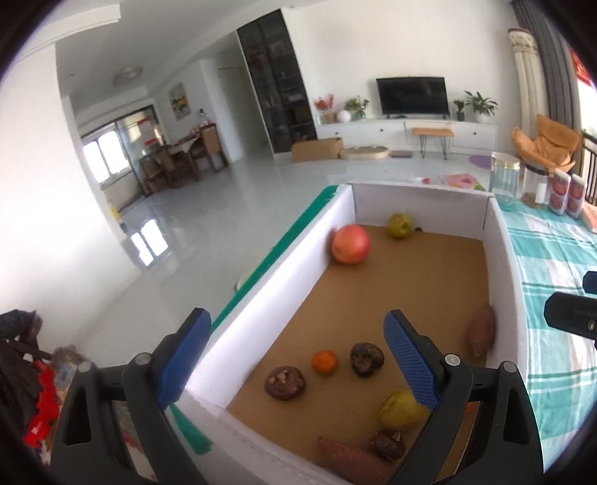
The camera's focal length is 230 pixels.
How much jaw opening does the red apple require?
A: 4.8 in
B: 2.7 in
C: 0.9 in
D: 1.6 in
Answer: B: 2.7 in
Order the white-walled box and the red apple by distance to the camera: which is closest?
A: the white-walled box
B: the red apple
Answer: A: the white-walled box
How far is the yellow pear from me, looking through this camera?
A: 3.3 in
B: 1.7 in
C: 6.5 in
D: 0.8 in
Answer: C: 6.5 in
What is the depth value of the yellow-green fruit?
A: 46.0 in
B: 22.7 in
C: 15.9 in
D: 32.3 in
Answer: C: 15.9 in
